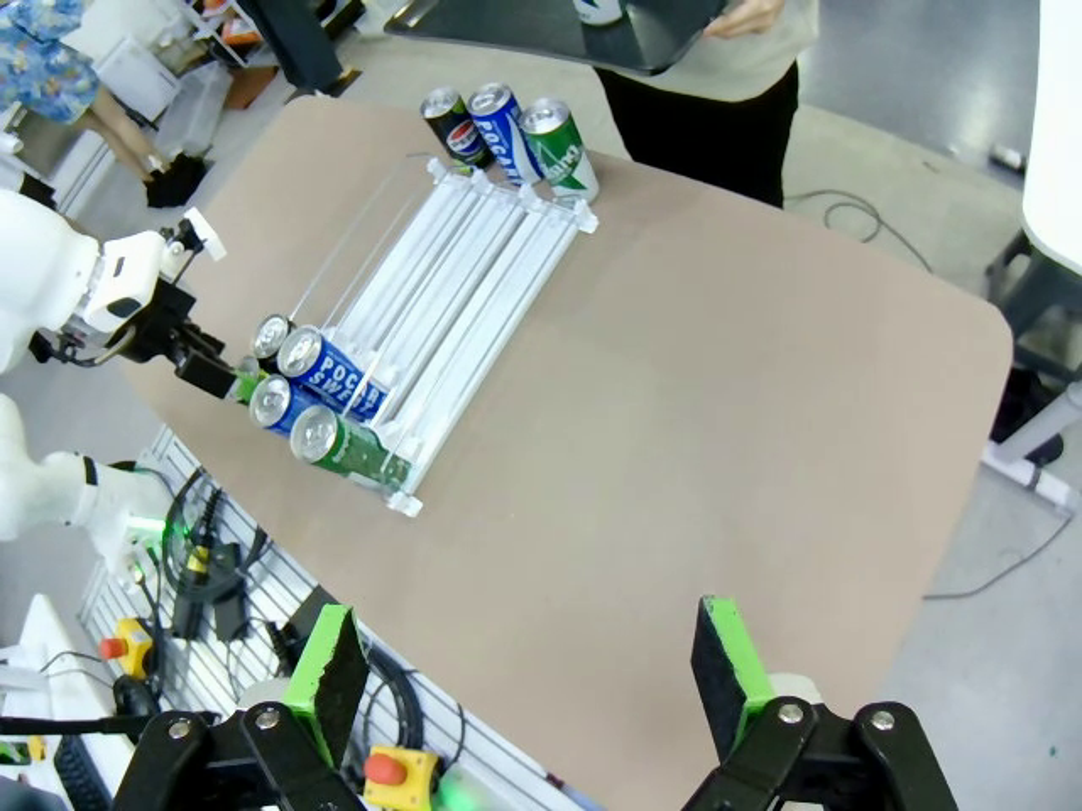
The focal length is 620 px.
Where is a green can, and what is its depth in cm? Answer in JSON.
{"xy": [328, 440], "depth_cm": 51.0}
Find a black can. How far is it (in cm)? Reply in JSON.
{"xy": [445, 114], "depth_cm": 64.2}
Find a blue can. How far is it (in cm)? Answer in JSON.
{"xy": [276, 406], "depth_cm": 53.9}
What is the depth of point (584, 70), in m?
1.967
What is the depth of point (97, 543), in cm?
82.6
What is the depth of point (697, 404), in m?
0.563
